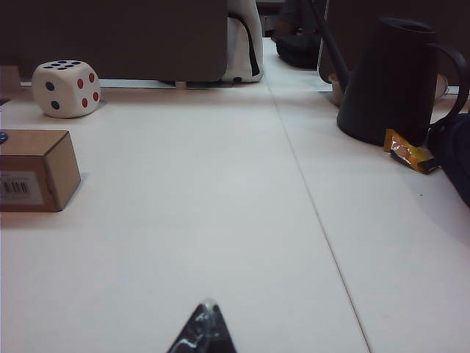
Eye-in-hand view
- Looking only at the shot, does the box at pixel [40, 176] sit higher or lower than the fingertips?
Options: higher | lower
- higher
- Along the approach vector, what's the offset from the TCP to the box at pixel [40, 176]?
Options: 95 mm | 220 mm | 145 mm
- 220 mm
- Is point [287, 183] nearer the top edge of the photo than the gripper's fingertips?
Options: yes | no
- yes
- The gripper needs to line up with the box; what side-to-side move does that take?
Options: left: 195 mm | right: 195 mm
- left: 195 mm
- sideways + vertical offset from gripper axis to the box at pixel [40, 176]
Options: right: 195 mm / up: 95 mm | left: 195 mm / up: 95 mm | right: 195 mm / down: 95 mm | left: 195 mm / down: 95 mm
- left: 195 mm / down: 95 mm
